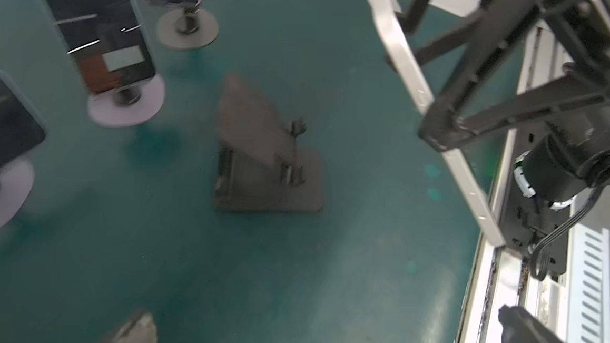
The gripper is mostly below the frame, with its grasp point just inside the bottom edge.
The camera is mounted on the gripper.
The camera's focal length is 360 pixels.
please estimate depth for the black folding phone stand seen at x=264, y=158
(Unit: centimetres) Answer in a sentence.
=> By my estimate, the black folding phone stand seen at x=264, y=158 is 29.9 centimetres from the camera.
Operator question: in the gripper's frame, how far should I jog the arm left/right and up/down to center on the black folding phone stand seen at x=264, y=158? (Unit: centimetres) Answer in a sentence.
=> The alignment correction needed for the black folding phone stand seen at x=264, y=158 in the gripper's own frame is 4.9 centimetres left and 6.8 centimetres down.
